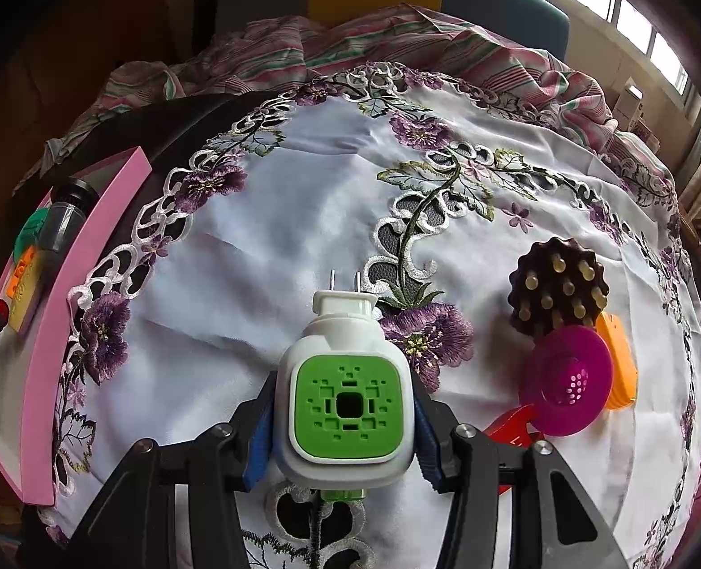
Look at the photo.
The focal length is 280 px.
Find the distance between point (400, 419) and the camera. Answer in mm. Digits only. 80
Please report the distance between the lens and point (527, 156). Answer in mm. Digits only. 238
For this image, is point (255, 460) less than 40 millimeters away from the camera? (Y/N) N.
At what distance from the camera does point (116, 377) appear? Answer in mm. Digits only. 105
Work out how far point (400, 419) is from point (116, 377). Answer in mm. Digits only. 149
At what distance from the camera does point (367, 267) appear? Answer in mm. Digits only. 155
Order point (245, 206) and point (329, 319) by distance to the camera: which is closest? point (329, 319)
